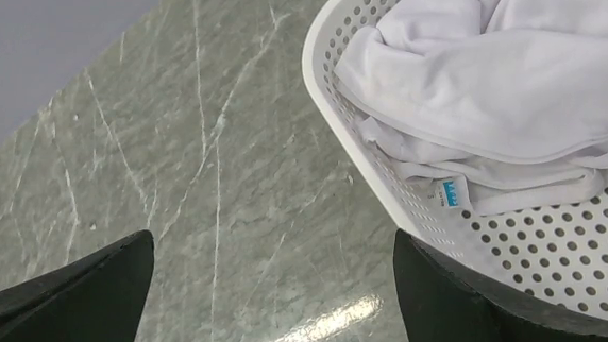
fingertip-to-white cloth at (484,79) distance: 9.7 inches
